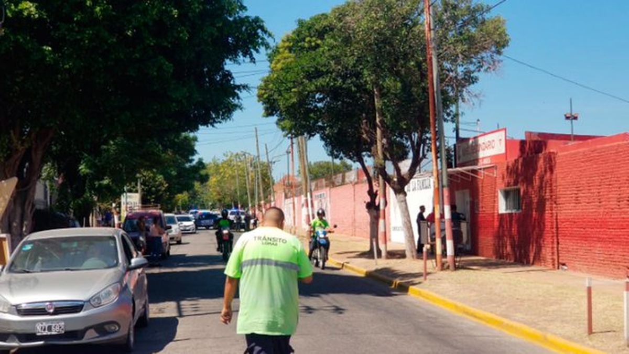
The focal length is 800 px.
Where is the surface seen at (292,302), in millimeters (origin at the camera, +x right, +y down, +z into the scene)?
(-171, 967, 6117)

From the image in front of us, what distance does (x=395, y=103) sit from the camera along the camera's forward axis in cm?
2281

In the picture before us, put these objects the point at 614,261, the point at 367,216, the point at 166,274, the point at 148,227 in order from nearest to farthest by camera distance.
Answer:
the point at 614,261 < the point at 166,274 < the point at 148,227 < the point at 367,216

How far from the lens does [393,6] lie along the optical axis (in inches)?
853

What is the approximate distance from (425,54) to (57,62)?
11.0 m

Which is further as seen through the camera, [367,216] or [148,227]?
[367,216]

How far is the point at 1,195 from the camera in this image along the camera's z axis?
13.1 metres

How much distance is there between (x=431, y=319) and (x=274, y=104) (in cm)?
1520

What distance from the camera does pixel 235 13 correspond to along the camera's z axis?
17578mm

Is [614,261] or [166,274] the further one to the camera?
[166,274]

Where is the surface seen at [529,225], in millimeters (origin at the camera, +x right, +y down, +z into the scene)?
(5891, 1335, 21781)

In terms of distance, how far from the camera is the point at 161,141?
23.6 meters

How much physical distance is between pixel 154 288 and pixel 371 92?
33.5 ft

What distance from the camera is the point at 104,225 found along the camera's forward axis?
51094mm

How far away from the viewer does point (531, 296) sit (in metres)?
14.7

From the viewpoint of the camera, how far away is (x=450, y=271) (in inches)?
776

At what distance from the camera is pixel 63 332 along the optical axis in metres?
9.23

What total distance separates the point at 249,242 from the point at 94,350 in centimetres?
519

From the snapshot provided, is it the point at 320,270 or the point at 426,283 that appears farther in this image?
the point at 320,270

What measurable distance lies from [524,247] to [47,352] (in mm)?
15136

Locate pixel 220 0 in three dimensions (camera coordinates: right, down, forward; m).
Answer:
(-2.01, -3.76, 16.98)

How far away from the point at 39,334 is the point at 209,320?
376cm

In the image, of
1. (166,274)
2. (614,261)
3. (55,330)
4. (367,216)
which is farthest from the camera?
(367,216)
